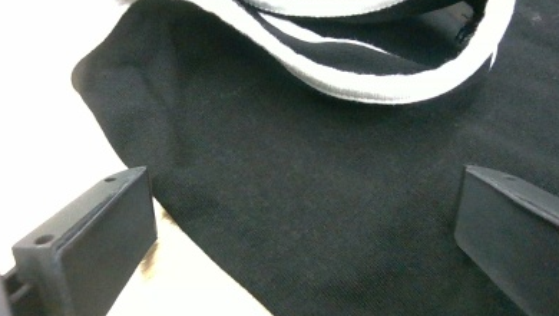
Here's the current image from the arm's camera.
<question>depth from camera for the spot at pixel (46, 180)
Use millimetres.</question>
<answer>About 109 mm.</answer>
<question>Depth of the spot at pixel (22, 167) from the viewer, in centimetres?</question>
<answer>About 11.1 cm from the camera.</answer>
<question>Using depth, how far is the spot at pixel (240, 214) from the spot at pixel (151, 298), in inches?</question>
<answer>1.5 in</answer>
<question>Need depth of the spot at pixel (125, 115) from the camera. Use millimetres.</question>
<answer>Roughly 101 mm from the viewpoint.</answer>
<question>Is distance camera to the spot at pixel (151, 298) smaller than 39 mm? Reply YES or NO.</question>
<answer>NO</answer>
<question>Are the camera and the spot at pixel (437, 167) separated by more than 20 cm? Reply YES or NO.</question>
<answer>NO</answer>
